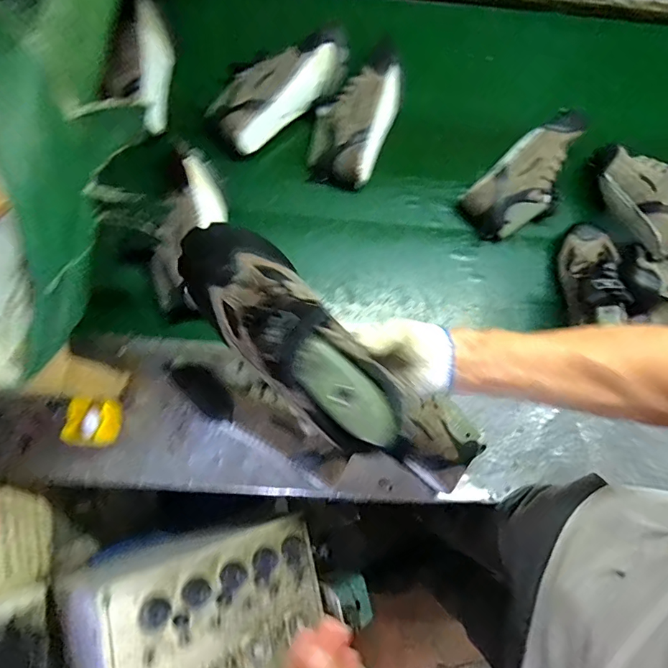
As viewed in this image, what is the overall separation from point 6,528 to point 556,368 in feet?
2.661

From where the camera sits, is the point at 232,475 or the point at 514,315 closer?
the point at 232,475

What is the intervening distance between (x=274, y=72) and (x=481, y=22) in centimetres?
46.3

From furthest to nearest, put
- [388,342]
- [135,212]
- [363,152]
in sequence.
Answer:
[363,152], [135,212], [388,342]

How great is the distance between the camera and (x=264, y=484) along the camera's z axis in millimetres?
705

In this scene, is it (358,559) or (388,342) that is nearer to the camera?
(388,342)

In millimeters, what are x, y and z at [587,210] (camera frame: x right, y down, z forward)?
(495, -240, 883)

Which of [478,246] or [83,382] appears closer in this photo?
[83,382]

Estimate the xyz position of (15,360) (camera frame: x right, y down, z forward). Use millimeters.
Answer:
(-308, 26, 438)

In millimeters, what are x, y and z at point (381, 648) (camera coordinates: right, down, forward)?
(134, 894, 1289)

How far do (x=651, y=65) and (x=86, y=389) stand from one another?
1.307 metres

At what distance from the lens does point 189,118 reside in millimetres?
897

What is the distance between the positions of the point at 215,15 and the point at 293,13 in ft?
0.537

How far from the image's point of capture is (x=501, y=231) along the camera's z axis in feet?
2.727

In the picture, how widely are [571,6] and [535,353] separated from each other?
0.886 m

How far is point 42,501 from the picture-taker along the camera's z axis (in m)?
0.744

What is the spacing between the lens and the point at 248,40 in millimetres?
989

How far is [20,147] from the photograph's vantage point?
1.408 feet

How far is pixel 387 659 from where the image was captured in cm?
127.5

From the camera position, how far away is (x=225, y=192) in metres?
0.861

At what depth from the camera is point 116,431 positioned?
0.675 metres

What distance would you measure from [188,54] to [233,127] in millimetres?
288

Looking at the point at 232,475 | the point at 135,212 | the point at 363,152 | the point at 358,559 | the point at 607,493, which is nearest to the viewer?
the point at 607,493
